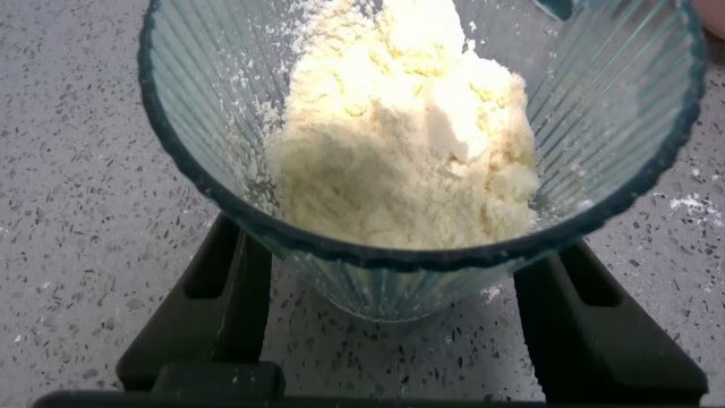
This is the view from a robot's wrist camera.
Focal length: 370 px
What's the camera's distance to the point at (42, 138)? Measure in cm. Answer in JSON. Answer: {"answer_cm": 19.2}
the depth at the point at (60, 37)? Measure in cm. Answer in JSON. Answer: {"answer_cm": 22.4}
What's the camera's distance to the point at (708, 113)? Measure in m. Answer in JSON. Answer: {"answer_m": 0.170}
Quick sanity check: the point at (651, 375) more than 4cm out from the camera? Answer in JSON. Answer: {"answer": true}
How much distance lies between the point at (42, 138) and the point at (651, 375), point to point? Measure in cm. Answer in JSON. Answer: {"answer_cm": 26.2}
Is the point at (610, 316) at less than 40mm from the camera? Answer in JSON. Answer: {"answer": false}
